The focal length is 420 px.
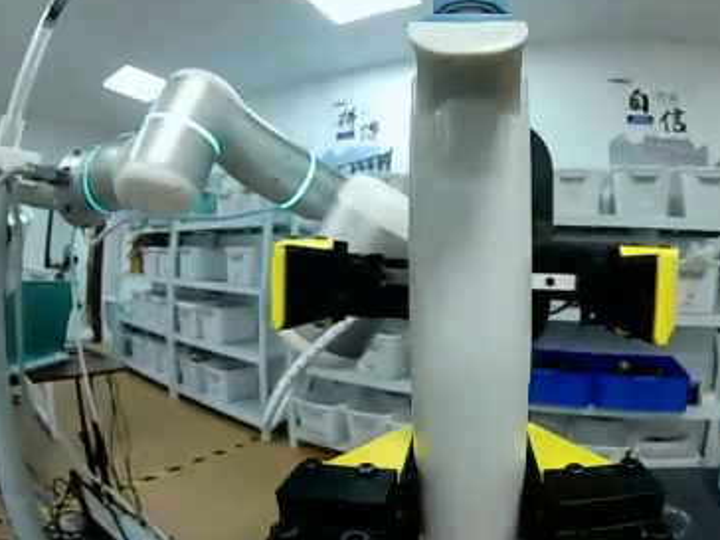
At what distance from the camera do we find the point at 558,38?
2.120 m

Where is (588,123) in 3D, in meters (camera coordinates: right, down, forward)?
(1.265, -0.867, 2.033)

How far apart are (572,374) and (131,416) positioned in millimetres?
2863

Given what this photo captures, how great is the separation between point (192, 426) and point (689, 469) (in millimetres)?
2806

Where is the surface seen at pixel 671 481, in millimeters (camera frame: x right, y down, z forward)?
(441, 327, 433)

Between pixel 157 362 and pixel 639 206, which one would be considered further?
pixel 157 362

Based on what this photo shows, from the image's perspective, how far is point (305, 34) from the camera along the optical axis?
256.5cm

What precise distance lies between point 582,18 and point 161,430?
3.656 m

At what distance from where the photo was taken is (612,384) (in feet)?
4.615

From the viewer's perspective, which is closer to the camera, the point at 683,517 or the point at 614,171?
the point at 683,517

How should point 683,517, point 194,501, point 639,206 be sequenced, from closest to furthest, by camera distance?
point 683,517 → point 639,206 → point 194,501

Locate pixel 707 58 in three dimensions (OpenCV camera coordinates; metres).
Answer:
(1.964, -1.338, 1.611)

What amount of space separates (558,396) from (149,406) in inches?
113.76

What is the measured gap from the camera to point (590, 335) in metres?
2.029

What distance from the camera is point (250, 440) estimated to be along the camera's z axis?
2447 millimetres

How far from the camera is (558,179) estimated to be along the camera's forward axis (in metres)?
1.715

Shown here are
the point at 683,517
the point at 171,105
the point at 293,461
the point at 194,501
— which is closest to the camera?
the point at 683,517

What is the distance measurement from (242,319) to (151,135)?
2.639 meters

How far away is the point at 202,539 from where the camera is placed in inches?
53.40

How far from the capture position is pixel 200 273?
2949 mm

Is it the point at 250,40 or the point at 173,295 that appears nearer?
the point at 250,40

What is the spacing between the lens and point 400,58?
275.7 cm

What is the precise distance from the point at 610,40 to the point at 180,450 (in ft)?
11.808
